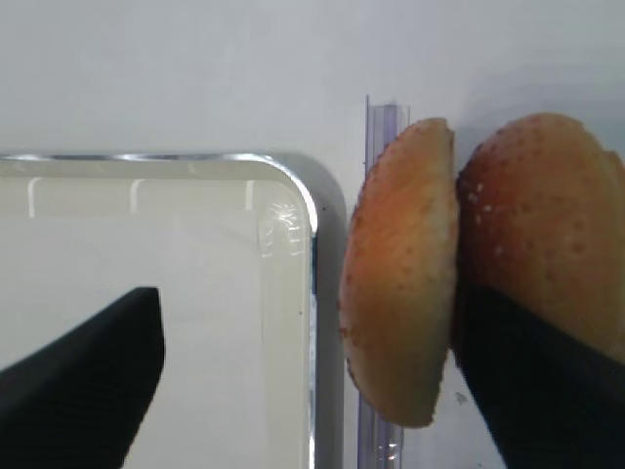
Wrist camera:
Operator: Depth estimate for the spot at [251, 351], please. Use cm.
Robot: 22.5cm
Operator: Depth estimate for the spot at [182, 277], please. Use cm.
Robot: 23.2cm
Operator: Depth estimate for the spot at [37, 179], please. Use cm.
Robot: 24.8cm
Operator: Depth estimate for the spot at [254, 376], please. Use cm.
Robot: 22.5cm
